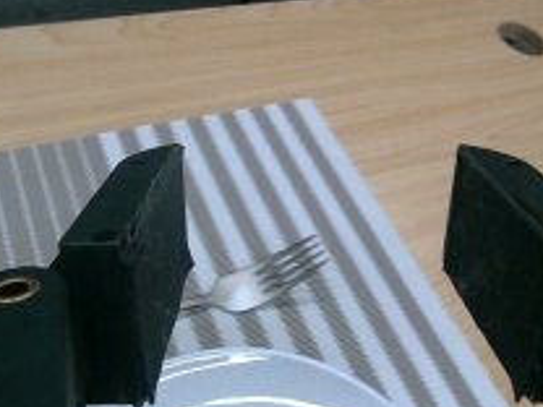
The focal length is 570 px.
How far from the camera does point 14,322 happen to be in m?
0.07

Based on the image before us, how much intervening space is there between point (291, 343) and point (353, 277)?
0.06 meters

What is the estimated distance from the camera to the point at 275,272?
316 millimetres

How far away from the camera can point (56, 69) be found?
383mm

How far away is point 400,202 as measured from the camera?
1.204 feet

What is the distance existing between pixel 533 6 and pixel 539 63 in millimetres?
100

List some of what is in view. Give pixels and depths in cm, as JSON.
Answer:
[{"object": "fork", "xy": [262, 283], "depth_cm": 31.0}]

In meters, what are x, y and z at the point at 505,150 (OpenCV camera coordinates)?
(0.175, -0.040, 0.419)

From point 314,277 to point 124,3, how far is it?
1.39m

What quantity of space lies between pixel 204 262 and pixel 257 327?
4.7 cm

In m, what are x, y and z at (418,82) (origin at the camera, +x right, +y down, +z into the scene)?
(0.117, -0.096, 0.449)

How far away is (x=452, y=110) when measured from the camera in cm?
43.4

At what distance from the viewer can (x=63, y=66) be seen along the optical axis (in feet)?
1.26

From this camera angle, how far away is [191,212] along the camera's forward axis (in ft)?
1.09

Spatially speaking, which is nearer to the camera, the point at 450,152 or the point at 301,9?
the point at 450,152

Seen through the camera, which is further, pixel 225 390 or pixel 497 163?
pixel 225 390

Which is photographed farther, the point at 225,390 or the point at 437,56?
the point at 437,56

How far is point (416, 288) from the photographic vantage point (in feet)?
1.07
